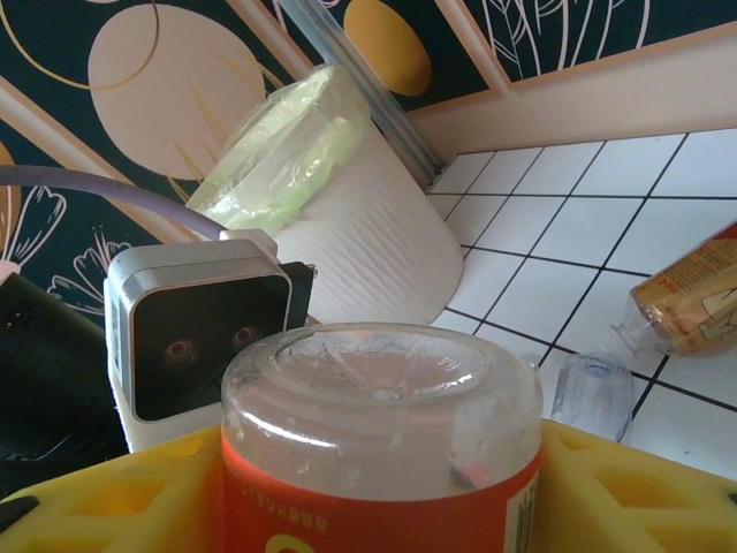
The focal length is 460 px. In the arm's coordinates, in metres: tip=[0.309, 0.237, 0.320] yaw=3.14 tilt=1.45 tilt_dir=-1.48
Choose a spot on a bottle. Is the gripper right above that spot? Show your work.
Bottle: at (380, 438)
Where the gripper would land: (378, 449)
Error right in the image ≈ 0.018 m
Error up in the image ≈ -0.019 m (measured parallel to the ground, though from here the point appears above the landing spot)
Image right, in the arm's axes = (cos(yaw), sin(yaw)) = (cos(3.14), sin(3.14)) = (-1.000, 0.002)
Image up, in the arm's axes = (-sin(yaw), cos(yaw)) = (-0.002, -1.000)
Move = error right × image right + error up × image up = 0.018 × (-1.000, 0.002) + (-0.019) × (-0.002, -1.000) = (-0.018, 0.019) m
New position = tip + move = (0.309, 0.237) + (-0.018, 0.019) = (0.291, 0.256) m
Length of the move = √((-0.018)² + 0.019²) = 0.026 m
Lined up (within 0.02 m)? 0.026 ≥ 0.02, so no
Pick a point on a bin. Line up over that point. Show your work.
Bin: at (346, 229)
Where the gripper would land: (378, 449)
Error right in the image ≈ -0.118 m
Error up in the image ≈ 0.380 m
Image right, in the arm's axes = (cos(yaw), sin(yaw)) = (cos(3.14), sin(3.14)) = (-1.000, 0.002)
Image up, in the arm's axes = (-sin(yaw), cos(yaw)) = (-0.002, -1.000)
Move = error right × image right + error up × image up = -0.118 × (-1.000, 0.002) + 0.380 × (-0.002, -1.000) = (0.117, -0.380) m
New position = tip + move = (0.309, 0.237) + (0.117, -0.380) = (0.426, -0.143) m
Length of the move = √(0.117² + (-0.380)²) = 0.398 m
Lined up before moving (within 0.02 m)? 0.398 ≥ 0.02, so no
